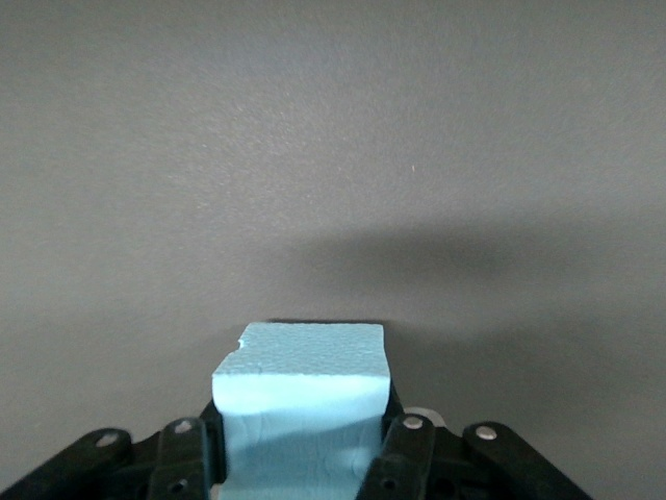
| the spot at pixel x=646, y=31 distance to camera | 6.5 inches |
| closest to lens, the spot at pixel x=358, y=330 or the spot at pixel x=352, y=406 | the spot at pixel x=352, y=406 |
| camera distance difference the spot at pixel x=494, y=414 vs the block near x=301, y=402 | 2.5 inches |
